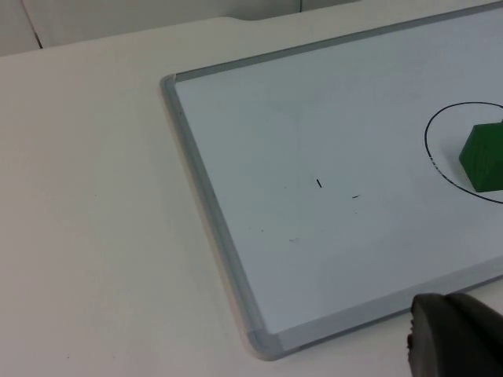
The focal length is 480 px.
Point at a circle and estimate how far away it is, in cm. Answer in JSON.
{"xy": [490, 110], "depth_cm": 56.7}
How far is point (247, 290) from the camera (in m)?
0.420
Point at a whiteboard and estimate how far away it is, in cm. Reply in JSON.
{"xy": [338, 219], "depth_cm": 46.7}
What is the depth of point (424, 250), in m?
0.444
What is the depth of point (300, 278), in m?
0.427
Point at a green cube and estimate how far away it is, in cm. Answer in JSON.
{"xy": [481, 157], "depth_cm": 47.9}
